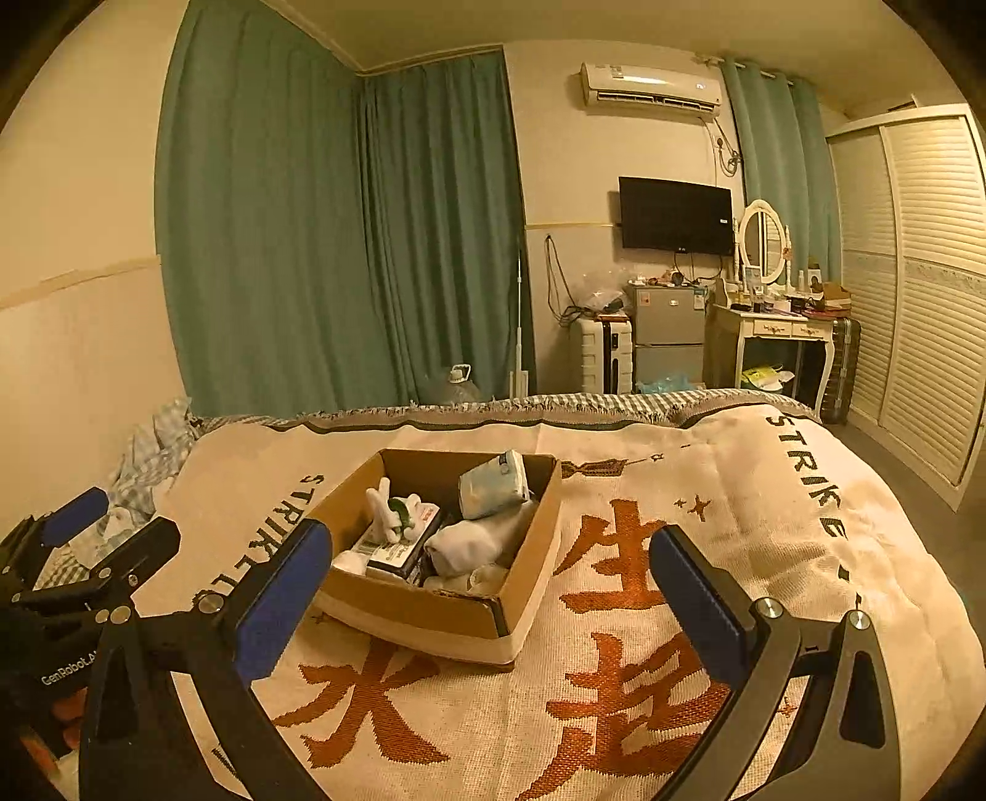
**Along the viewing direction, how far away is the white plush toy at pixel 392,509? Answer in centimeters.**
37.2

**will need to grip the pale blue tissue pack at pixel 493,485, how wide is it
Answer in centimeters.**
5.2

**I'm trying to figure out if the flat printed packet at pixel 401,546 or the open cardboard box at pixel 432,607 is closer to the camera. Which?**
open cardboard box

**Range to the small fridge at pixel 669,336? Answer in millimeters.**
1755

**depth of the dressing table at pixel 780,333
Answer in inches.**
62.6

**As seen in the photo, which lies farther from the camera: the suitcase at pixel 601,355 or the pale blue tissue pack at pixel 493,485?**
suitcase

